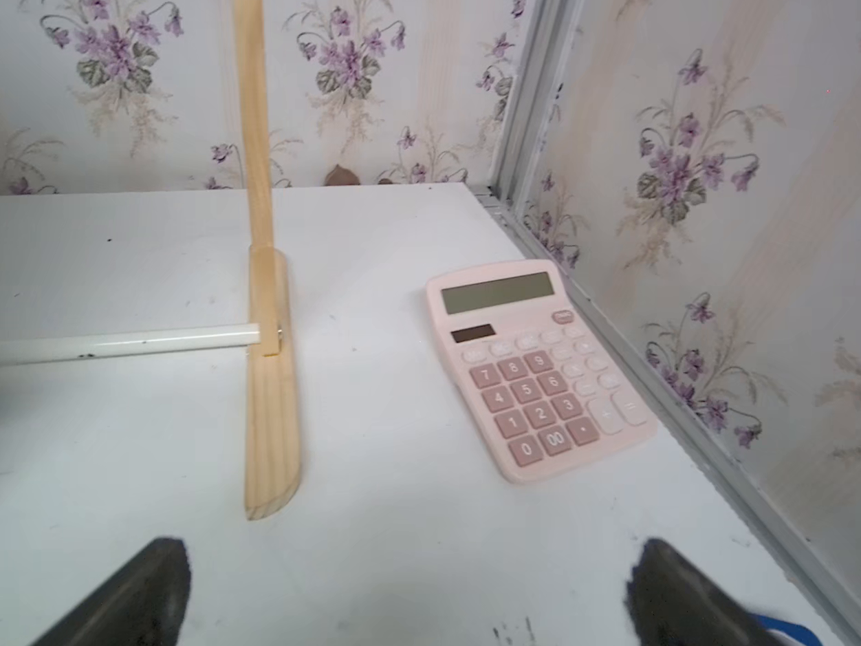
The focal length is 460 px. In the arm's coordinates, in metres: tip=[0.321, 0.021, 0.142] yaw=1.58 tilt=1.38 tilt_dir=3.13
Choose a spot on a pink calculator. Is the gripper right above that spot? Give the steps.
Pink calculator: pixel (539, 369)
Spot straight below the gripper: below the image
Offset right in the image ≈ 0.105 m
Offset up in the image ≈ 0.173 m
Image right, in the arm's axes = (cos(yaw), sin(yaw)) = (cos(1.58), sin(1.58)) = (-0.009, 1.000)
Image up, in the arm's axes = (-sin(yaw), cos(yaw)) = (-1.000, -0.009)
Move = offset right × image right + offset up × image up = 0.105 × (-0.009, 1.000) + 0.173 × (-1.000, -0.009) = (-0.174, 0.103) m
Goal = tip + move = (0.321, 0.021) + (-0.174, 0.103) = (0.147, 0.124) m
Length of the move = √((-0.174)² + 0.103²) = 0.202 m
Lined up (within 0.02 m)? 0.202 ≥ 0.02, so no
